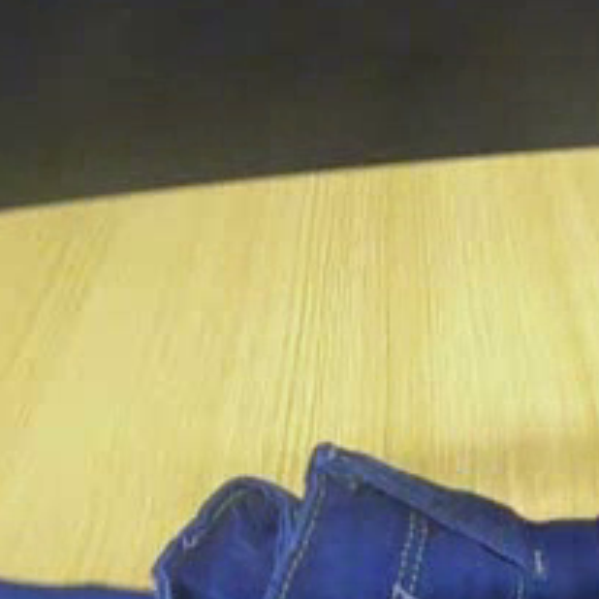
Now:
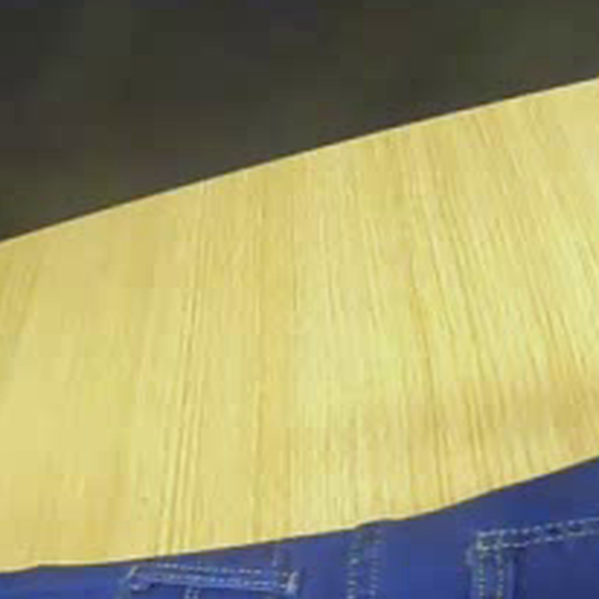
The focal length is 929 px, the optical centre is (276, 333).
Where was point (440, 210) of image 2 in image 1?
out of view
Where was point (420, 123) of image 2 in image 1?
[575, 151]
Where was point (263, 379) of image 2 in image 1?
[388, 396]
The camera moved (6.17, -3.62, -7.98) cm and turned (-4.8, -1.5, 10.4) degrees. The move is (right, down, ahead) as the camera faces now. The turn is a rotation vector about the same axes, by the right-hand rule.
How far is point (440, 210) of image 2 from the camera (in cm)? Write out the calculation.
Match in image 1: out of view, so can't triangulate
Depth by eye ≈ 48.5 cm
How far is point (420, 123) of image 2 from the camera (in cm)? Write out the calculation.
Match in image 1: (575, 151)
Lens distortion: too large to triangulate
Depth by eye ≈ 54.1 cm
